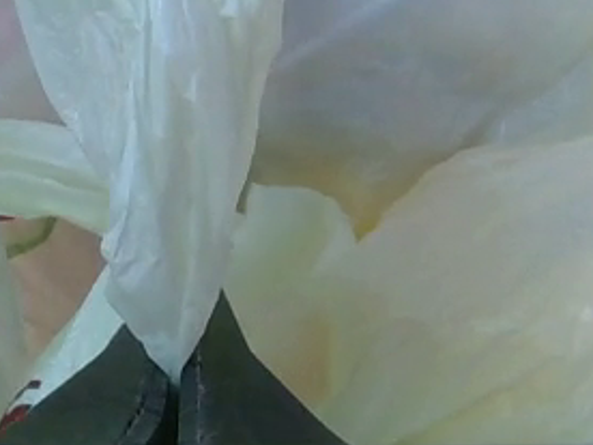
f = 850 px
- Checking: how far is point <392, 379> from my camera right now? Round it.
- About 25 centimetres.
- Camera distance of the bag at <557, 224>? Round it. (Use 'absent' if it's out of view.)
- About 25 centimetres from the camera.
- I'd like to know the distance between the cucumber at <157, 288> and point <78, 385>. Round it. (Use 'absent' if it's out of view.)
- absent
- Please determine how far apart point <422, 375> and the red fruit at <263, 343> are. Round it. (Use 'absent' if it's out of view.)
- absent
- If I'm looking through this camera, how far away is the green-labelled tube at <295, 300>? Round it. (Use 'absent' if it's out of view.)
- absent
